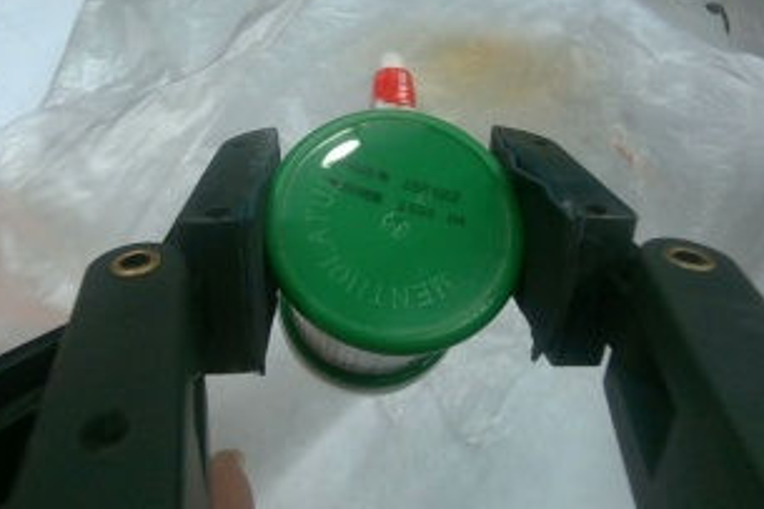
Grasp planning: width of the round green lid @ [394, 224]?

3.4 cm

